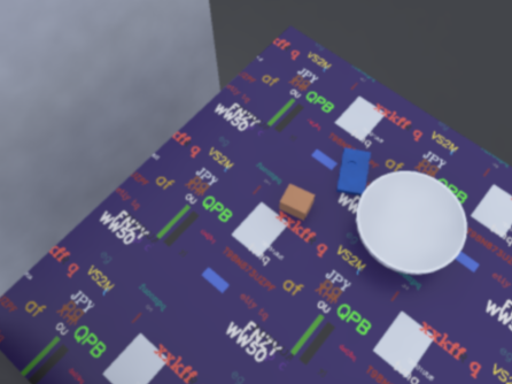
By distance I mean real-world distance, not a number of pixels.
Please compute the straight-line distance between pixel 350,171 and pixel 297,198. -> 10.5 centimeters.
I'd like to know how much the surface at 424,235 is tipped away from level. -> 8 degrees.
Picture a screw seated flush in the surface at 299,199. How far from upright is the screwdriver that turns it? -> 0 degrees.
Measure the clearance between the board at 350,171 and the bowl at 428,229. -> 2.2 centimeters.
